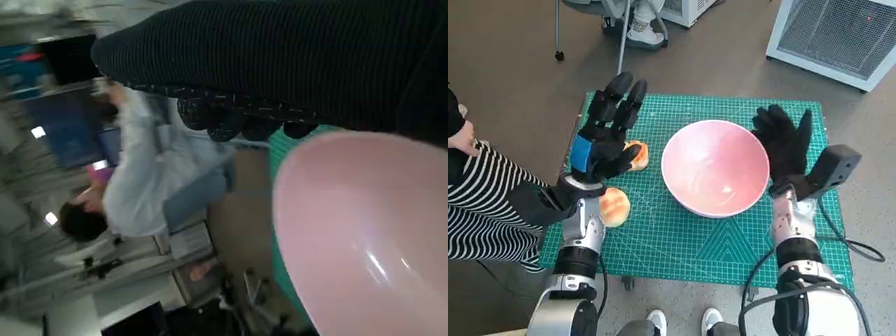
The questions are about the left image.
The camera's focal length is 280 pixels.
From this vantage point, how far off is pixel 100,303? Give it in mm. 3806
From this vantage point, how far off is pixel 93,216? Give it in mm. 1307
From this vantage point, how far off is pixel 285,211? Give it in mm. 226
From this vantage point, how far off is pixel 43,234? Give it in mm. 4279
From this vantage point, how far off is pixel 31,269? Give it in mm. 3998
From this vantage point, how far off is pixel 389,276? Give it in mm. 239
